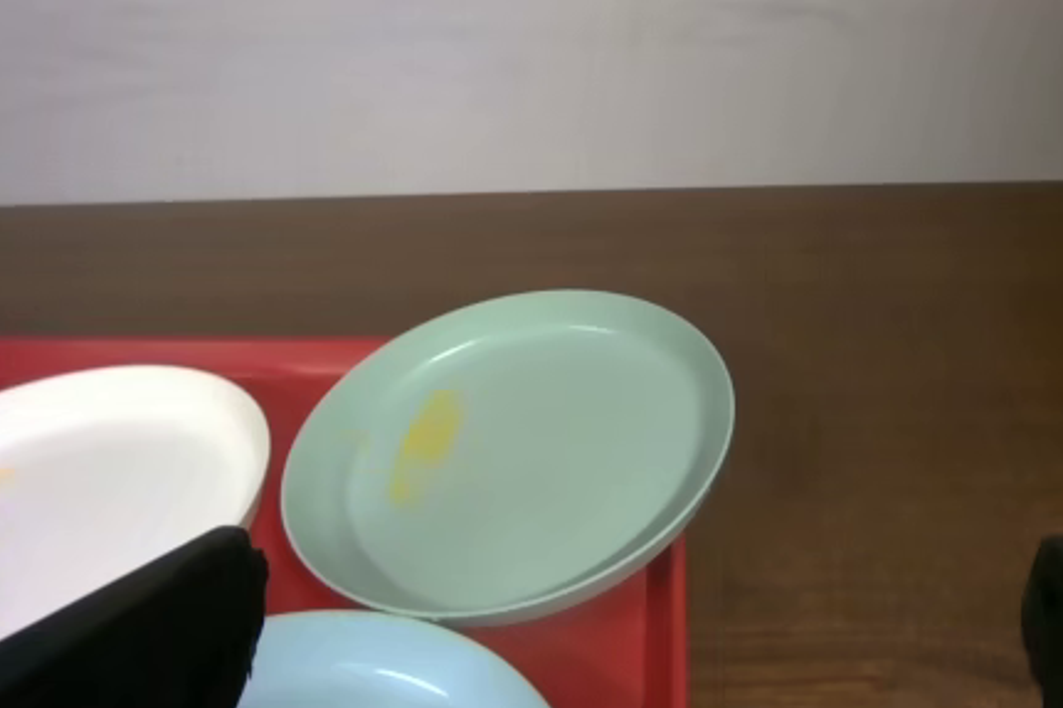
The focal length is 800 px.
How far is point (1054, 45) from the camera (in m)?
0.59
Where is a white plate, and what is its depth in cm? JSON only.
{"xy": [40, 489], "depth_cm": 34.4}
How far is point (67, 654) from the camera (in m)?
0.07
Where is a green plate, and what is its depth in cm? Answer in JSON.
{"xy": [506, 455], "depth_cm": 34.9}
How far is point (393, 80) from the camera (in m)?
0.59
